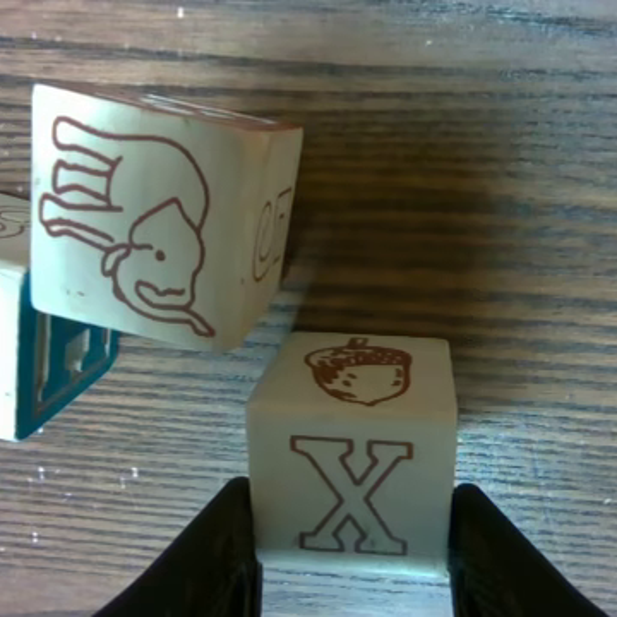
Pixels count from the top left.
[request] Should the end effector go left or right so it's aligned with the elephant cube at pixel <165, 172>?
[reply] Left
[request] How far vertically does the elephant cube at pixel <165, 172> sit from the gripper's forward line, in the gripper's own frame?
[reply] 2.3 in up
